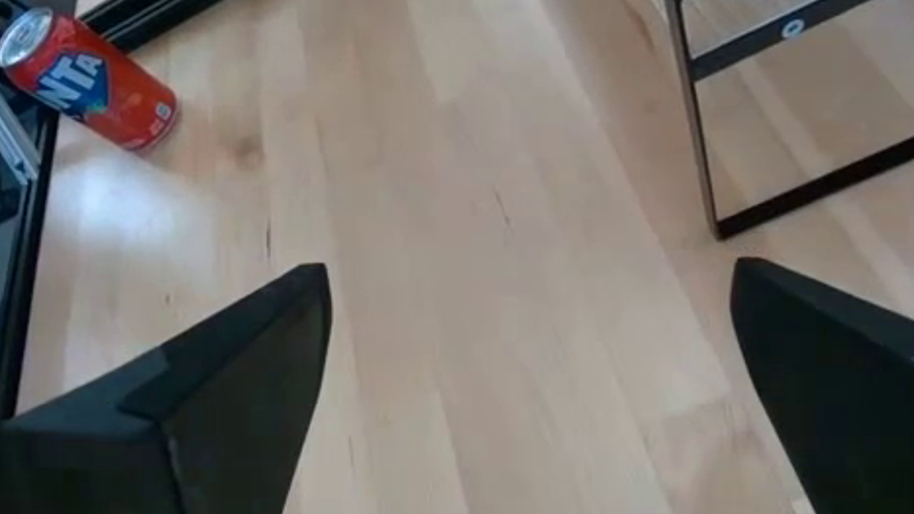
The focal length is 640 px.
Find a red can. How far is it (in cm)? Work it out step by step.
Pixel: (63, 63)
Opposite edges: (67, 114), (109, 43)
Span in pixels = √((109 − 67)² + (114 − 43)²) = 82 px
Real span ≈ 6.2 cm
Depth = focal length × real span / span in pixels = 640 × 6.2 / 82 = 48.4 cm
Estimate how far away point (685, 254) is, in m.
0.33
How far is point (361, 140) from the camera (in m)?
0.46
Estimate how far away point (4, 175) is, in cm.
205.4
